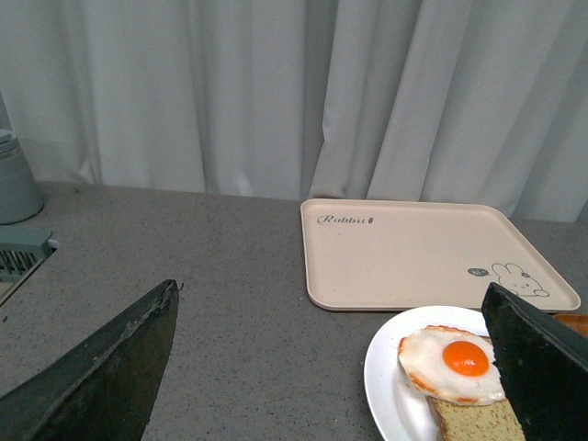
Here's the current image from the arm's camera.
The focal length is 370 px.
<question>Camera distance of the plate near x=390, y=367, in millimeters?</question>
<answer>approx. 377 millimeters</answer>
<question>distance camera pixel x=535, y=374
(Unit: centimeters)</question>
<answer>approx. 7.8 centimeters</answer>
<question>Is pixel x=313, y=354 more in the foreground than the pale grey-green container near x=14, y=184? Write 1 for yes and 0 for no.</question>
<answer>1</answer>
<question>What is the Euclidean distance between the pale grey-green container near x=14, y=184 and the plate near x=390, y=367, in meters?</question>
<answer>approx. 0.612 meters</answer>
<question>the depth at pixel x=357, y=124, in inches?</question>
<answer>approx. 24.1 inches</answer>
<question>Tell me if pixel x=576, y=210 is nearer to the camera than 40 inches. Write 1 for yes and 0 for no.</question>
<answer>1</answer>
